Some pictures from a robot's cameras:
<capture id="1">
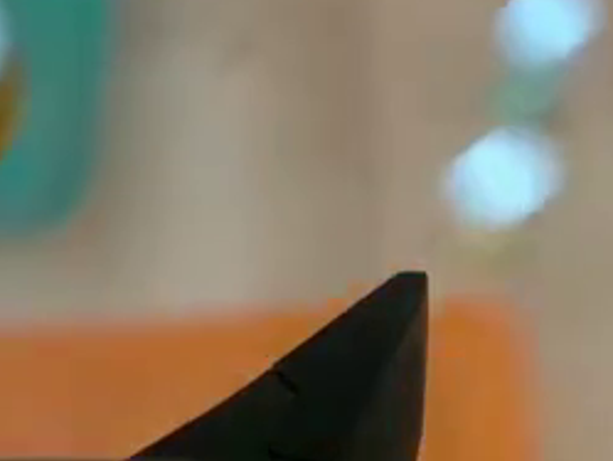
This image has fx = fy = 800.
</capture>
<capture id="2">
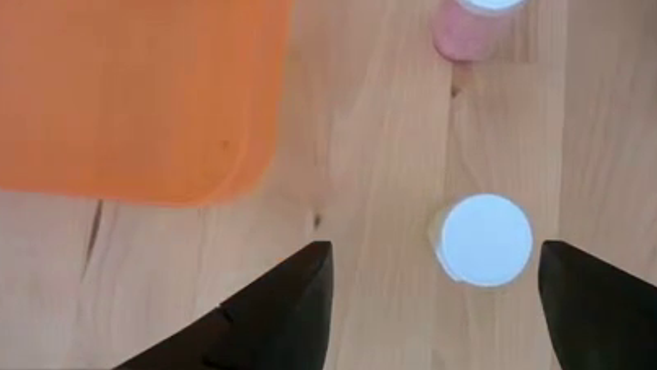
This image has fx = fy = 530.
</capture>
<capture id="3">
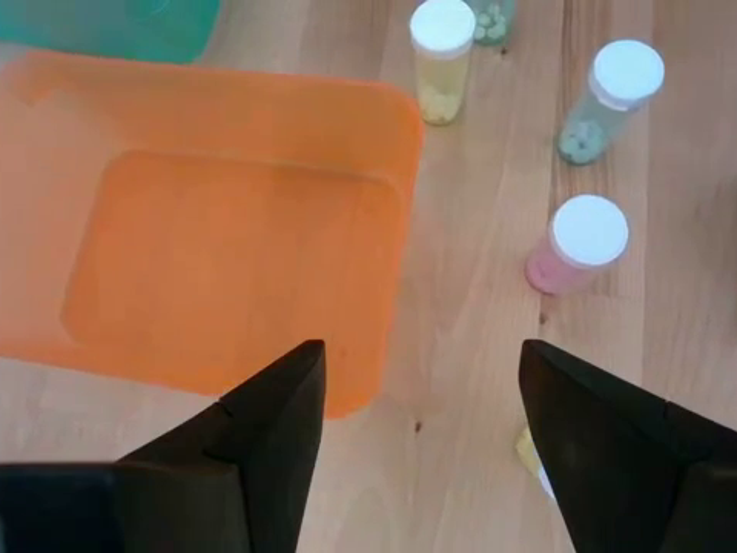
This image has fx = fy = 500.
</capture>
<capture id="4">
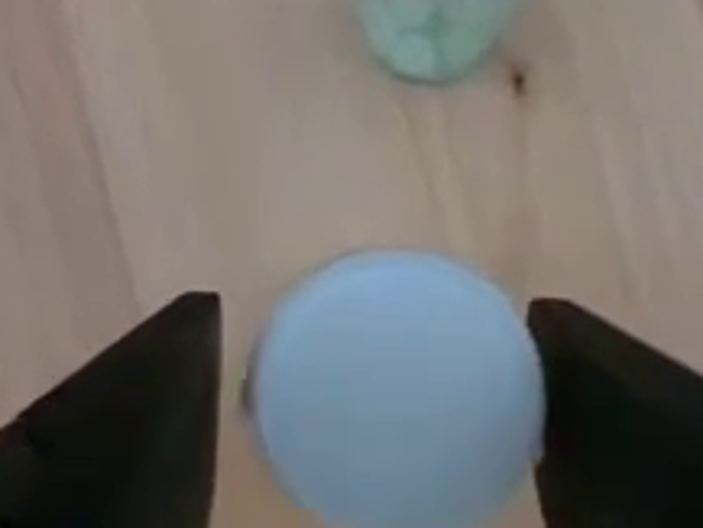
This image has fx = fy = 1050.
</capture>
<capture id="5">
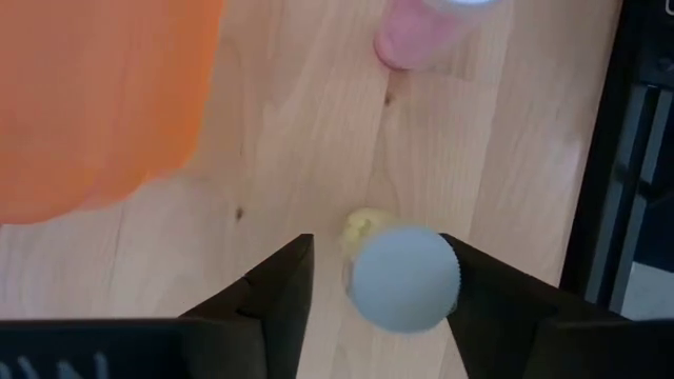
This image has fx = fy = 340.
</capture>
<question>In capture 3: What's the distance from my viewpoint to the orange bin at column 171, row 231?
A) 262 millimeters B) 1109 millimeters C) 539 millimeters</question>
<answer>A) 262 millimeters</answer>
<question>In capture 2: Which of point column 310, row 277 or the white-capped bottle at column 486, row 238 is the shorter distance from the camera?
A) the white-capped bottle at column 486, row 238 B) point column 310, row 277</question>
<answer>B) point column 310, row 277</answer>
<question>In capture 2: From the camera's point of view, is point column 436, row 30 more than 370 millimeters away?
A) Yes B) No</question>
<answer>B) No</answer>
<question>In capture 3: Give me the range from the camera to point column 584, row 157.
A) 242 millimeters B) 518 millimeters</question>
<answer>A) 242 millimeters</answer>
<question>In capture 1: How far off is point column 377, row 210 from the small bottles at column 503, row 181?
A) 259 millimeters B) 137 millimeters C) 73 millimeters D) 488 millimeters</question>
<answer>C) 73 millimeters</answer>
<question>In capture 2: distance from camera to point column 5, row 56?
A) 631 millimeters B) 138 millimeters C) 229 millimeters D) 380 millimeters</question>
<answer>C) 229 millimeters</answer>
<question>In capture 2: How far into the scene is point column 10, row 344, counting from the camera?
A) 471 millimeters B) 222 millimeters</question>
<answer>B) 222 millimeters</answer>
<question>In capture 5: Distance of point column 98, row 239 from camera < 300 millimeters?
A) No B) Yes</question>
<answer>B) Yes</answer>
